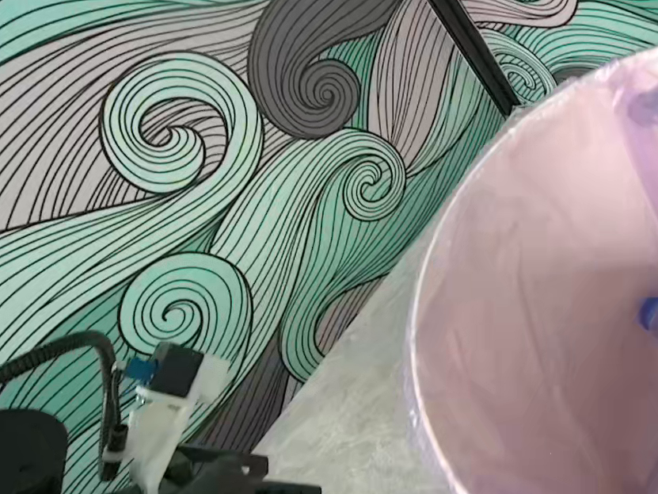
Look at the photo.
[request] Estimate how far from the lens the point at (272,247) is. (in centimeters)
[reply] 80.4 centimeters
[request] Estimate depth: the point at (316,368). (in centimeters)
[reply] 89.4 centimeters
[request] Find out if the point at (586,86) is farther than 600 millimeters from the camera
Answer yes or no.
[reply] no
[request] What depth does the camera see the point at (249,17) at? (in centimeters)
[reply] 69.4 centimeters
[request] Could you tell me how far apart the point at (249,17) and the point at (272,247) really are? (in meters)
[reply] 0.288 meters
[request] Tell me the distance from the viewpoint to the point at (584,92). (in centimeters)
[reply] 30.4 centimeters
